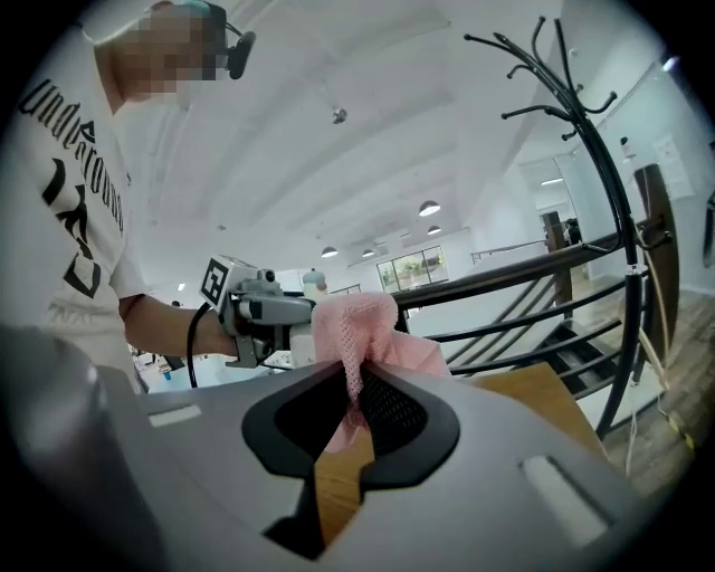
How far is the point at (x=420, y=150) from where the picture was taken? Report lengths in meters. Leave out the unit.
3.10
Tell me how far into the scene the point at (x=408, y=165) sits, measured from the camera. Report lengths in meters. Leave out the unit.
3.60
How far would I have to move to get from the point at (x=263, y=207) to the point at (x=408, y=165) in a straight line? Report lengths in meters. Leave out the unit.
3.75
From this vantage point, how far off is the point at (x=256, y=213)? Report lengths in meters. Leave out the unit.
3.87
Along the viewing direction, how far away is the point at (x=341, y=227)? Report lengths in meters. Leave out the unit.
5.98
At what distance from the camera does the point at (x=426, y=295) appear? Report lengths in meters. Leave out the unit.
0.66
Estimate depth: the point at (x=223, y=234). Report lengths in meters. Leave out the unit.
3.98
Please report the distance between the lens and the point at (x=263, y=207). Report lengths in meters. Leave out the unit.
3.74
